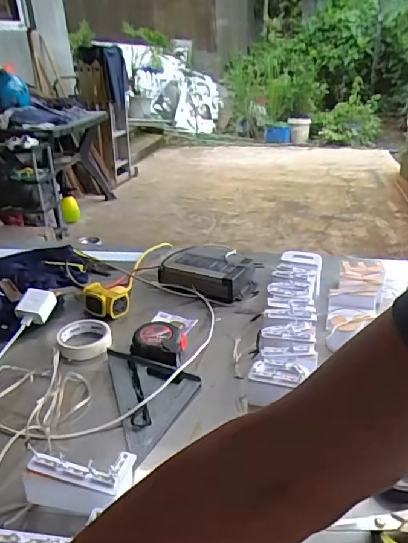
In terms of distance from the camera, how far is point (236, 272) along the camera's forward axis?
39.00 inches

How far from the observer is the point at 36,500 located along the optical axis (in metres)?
0.544

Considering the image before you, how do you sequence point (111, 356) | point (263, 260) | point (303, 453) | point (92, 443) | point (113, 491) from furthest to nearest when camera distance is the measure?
point (263, 260) > point (111, 356) > point (92, 443) > point (113, 491) > point (303, 453)

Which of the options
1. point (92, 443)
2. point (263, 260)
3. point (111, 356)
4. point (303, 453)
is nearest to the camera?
point (303, 453)

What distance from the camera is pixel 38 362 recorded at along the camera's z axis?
792 mm

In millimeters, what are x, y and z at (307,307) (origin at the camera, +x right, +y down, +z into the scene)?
(185, 65, 854)

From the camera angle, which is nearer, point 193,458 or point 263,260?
point 193,458

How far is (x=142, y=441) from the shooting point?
637 millimetres

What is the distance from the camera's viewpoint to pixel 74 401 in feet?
2.340

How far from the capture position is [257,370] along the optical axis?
69.2 centimetres

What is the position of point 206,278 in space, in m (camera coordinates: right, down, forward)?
(0.005, 0.014, 0.980)

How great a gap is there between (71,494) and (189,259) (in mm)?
594

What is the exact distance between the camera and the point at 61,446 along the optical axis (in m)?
0.645

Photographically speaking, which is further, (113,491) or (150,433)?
(150,433)

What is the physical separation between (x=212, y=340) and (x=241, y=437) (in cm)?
58.1

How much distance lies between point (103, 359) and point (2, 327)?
214mm

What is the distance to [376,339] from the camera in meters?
0.250

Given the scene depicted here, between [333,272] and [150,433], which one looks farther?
[333,272]

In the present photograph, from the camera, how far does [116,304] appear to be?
2.989 ft

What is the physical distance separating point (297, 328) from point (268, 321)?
0.181 ft

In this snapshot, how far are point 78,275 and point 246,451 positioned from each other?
864 mm

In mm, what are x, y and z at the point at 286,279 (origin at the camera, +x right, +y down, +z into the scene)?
(164, 16, 954)

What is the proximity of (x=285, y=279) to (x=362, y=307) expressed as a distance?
0.507 feet
